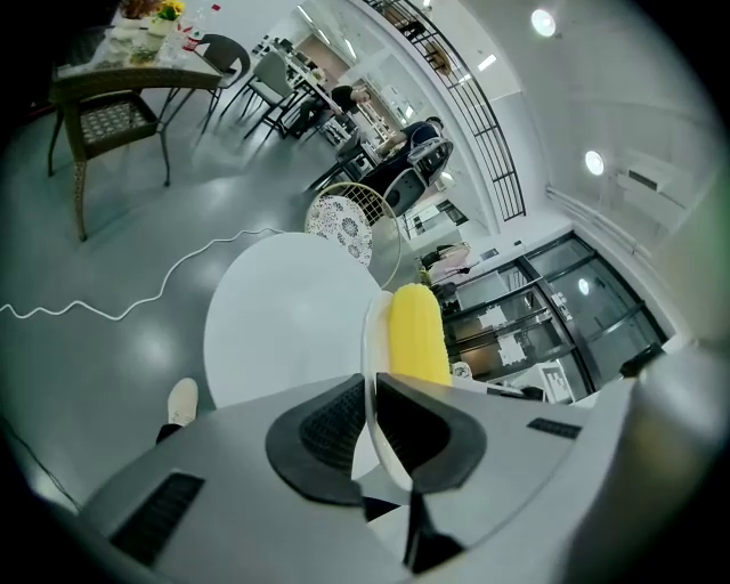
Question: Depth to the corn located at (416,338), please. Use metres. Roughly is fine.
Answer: About 0.14 metres

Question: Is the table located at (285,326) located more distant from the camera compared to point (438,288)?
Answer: No

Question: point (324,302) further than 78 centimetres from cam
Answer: No

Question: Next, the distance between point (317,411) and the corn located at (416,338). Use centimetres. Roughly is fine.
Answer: About 10 centimetres

